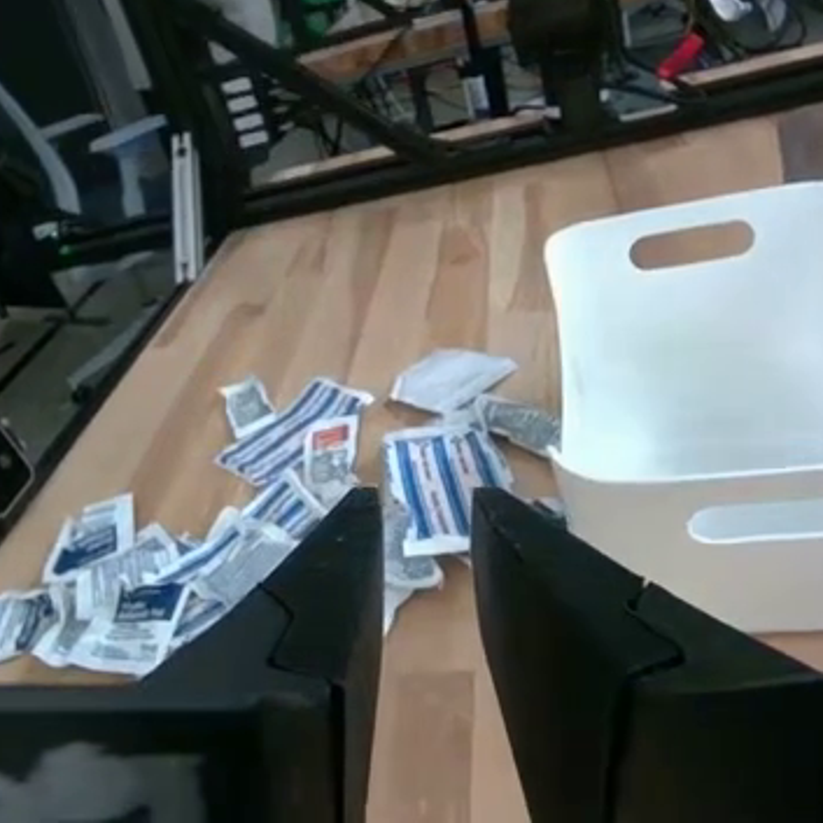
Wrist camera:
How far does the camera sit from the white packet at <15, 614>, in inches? 14.5
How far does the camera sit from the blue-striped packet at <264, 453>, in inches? 17.0
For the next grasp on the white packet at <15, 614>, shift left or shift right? left
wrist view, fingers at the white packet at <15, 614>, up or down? down
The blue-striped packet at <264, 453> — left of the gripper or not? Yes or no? Yes.
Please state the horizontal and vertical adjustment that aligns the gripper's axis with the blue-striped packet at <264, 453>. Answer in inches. left by 2.9, then down by 4.9
